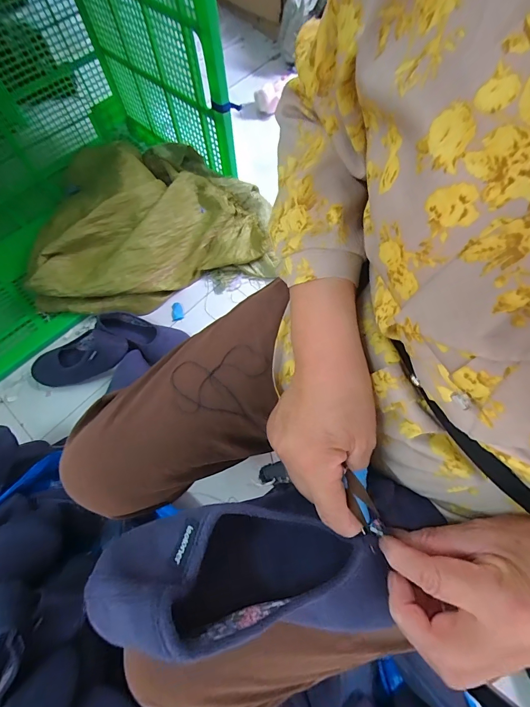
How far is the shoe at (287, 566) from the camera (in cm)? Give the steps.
Edge pixels: (83, 591), (446, 523)
Real span across the line of sight ≈ 25.4 cm
Apparent span = sqrt((446 - 83)^2 + (591 - 523)^2) = 369 px
Focal length ≈ 350 px
Depth = focal length * real span / apparent span = 350 * 25.4 / 369 = 24.1 cm
